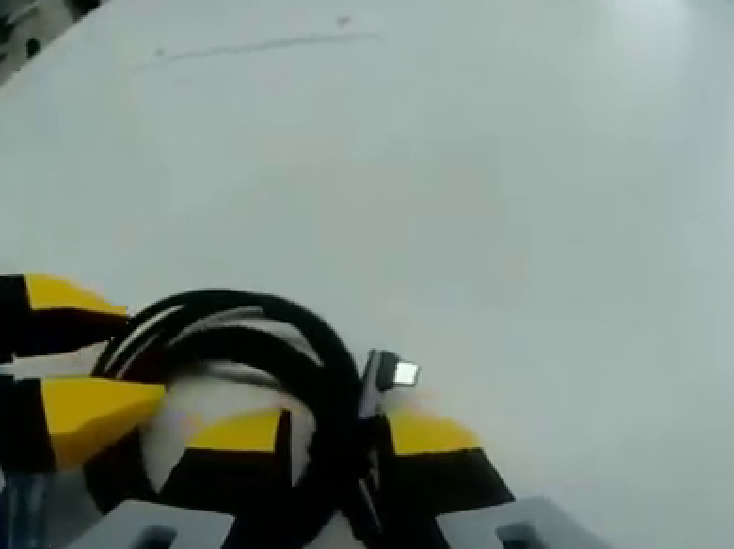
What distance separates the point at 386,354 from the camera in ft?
0.412

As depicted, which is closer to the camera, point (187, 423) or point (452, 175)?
point (187, 423)

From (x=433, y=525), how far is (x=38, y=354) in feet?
0.493

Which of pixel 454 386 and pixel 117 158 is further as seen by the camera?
pixel 117 158

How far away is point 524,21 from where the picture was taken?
0.945ft

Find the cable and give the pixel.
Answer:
(236, 331)

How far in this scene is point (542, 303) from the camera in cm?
14.4

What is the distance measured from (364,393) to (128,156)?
0.224 metres

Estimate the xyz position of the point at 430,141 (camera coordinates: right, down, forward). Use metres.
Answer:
(0.034, -0.069, 0.200)

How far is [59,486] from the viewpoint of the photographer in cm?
11.2

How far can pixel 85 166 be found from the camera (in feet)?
0.758

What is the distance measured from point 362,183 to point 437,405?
0.359 feet

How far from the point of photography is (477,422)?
0.123 metres

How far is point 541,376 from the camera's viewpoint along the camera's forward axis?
128 mm

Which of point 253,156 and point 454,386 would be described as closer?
point 454,386

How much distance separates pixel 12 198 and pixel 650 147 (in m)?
0.463

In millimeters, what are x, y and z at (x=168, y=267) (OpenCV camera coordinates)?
(-92, -2, 171)

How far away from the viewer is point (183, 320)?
0.491 feet
